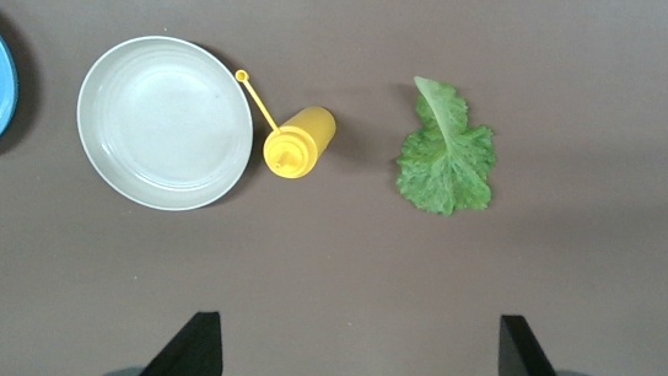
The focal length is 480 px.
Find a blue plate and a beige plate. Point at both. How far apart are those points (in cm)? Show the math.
Blue plate: at (4, 87), depth ≈ 53.1 cm
Beige plate: at (165, 124), depth ≈ 55.0 cm
Gap across the image ≈ 17.8 cm
Depth gap = 55.0 − 53.1 = 1.9 cm
Straight-line distance = √(gap across the image² + depth gap²) = √(17.8² + 1.9²) = 17.9 cm
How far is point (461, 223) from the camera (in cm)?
57.6
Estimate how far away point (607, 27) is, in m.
0.525
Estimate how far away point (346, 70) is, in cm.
53.9
